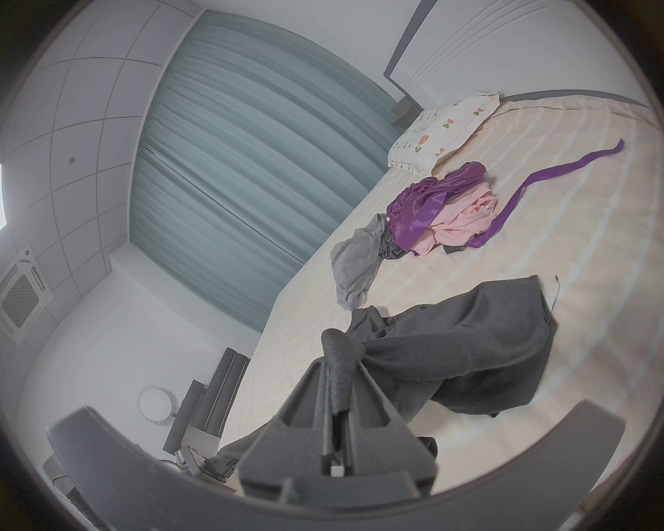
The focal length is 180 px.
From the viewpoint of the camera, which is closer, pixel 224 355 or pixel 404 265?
pixel 404 265

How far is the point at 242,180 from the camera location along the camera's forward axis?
148.0 centimetres

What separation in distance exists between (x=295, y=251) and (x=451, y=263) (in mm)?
1670

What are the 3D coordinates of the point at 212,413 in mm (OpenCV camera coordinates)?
(-1459, 1807, 1546)

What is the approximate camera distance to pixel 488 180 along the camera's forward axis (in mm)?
306

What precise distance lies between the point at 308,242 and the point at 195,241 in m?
1.44

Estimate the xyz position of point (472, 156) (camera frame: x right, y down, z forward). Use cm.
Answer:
(41.7, -32.3, 39.6)

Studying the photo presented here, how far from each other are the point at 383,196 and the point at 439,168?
0.37 m

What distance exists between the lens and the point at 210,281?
2.21 m

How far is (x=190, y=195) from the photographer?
1.55 m

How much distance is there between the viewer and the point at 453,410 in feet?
0.51

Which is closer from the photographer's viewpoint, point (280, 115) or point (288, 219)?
point (280, 115)

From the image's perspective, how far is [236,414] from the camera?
73.6cm

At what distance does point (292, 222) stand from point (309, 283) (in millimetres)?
847

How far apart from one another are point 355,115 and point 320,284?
1338mm

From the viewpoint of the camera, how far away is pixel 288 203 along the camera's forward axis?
1584mm

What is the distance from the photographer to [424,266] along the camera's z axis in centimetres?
36.9

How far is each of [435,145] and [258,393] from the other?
1238mm

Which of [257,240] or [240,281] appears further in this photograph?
[240,281]

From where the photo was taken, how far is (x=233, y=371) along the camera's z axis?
82.39 inches

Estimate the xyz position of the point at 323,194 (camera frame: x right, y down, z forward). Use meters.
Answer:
(-0.073, -0.624, 1.527)

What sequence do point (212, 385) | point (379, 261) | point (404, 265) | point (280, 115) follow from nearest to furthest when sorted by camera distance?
point (404, 265) → point (379, 261) → point (280, 115) → point (212, 385)

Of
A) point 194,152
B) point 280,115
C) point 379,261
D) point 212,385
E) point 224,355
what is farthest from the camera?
point 224,355
